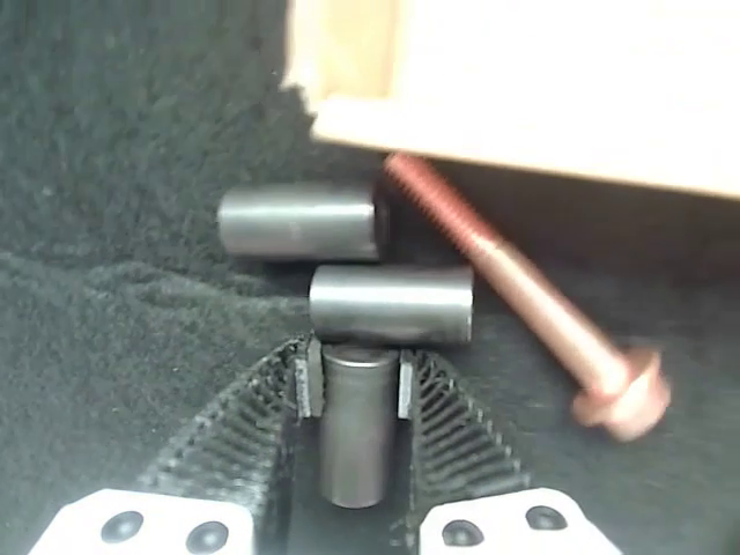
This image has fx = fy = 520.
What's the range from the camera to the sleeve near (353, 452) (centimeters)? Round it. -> 12 centimeters.
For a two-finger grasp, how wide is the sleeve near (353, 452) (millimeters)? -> 17 millimeters.
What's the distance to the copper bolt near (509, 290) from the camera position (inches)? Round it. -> 5 inches.
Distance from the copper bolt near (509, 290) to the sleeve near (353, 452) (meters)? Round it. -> 0.05 meters.
